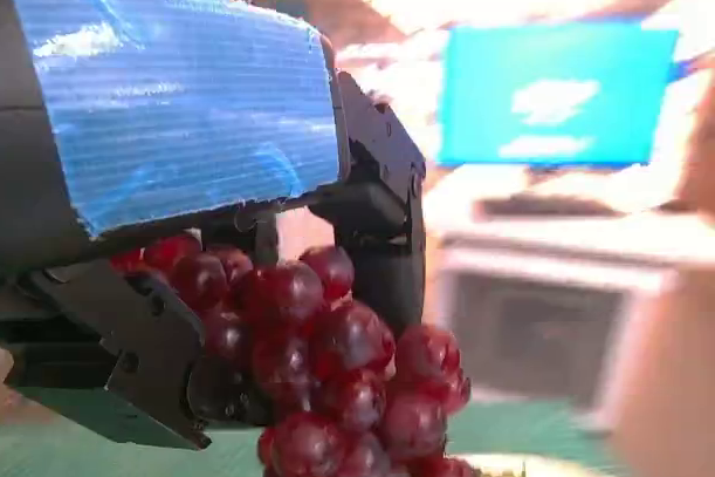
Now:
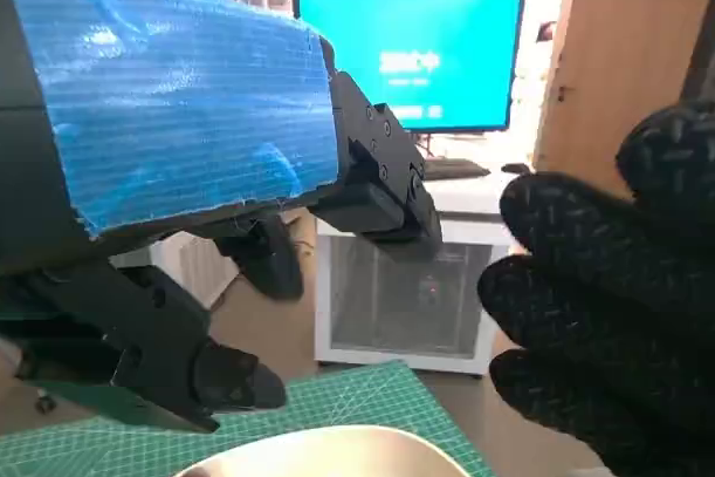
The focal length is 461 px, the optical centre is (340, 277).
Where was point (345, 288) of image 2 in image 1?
[460, 323]
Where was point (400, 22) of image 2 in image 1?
[540, 57]
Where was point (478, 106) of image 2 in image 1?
[620, 140]
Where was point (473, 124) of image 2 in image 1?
[614, 160]
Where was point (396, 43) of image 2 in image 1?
[533, 78]
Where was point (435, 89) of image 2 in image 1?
[573, 123]
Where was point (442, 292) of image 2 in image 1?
[567, 335]
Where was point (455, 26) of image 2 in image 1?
[600, 59]
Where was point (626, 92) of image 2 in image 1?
out of view
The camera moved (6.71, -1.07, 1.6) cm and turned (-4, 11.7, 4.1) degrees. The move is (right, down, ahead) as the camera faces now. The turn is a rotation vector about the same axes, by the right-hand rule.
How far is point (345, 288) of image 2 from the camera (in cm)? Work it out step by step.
Same point in image 1: (460, 323)
Lens distortion: small
Corrected for the turn = (460, 323) rotated by (4, -11.7, -4.1) degrees = (365, 285)
Parallax in x = 365 - 345 = 20 px
Pixels from centre = 365 - 340 = 25 px
Depth = (focal length · move right - pixels from centre · move ahead) / parallax = (461 · 6.71 - 25 · 1.6) / 20 = (3093.31 - 40) / 20 = 3053.31 / 20 = 152.7 cm
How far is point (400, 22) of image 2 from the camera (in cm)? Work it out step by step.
Same point in image 1: (540, 57)
Lens distortion: small
Corrected for the turn = (540, 57) rotated by (4, -11.7, -4.1) degrees = (425, 21)
Parallax in x = 425 - 400 = 25 px
Pixels from centre = 425 - 340 = 85 px
Depth = (focal length · move right - pixels from centre · move ahead) / parallax = (461 · 6.71 - 85 · 1.6) / 25 = (3093.31 - 136) / 25 = 2957.31 / 25 = 118.3 cm
